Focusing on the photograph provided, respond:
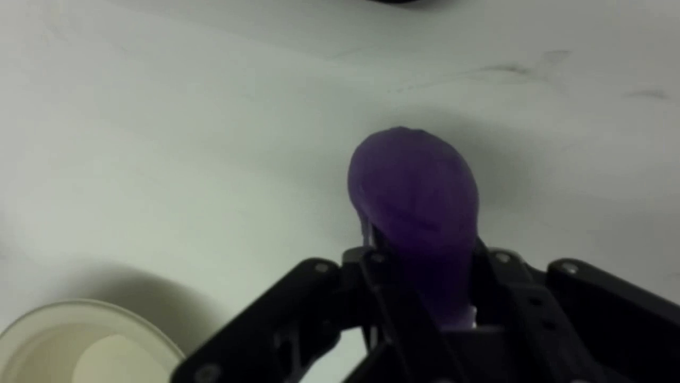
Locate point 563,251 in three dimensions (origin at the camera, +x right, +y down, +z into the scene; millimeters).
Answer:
(122, 32, 215)

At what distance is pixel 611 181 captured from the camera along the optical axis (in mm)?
208

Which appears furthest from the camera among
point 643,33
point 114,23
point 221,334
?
point 114,23

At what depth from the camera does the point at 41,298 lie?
271 millimetres

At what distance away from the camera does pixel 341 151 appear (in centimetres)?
23.0

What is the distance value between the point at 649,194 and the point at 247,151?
224 millimetres

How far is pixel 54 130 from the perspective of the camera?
0.850 ft

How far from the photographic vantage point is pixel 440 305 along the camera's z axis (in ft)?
0.457

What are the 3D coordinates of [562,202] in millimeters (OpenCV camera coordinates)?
(121, 5, 213)

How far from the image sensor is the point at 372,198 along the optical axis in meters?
0.156

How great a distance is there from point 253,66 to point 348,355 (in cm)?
18.5

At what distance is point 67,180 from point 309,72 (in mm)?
179

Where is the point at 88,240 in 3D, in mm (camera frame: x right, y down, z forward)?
(-170, 32, 262)

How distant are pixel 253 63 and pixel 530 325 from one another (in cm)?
20.5

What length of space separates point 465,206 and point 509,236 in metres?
0.085

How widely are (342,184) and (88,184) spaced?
6.71 inches

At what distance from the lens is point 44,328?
0.747ft

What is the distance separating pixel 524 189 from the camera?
216mm

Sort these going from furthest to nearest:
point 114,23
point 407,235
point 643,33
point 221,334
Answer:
1. point 114,23
2. point 643,33
3. point 407,235
4. point 221,334

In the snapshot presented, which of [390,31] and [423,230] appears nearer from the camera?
[423,230]

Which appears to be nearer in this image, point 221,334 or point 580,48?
point 221,334

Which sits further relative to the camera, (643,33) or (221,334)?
(643,33)

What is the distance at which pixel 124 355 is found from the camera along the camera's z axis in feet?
0.854
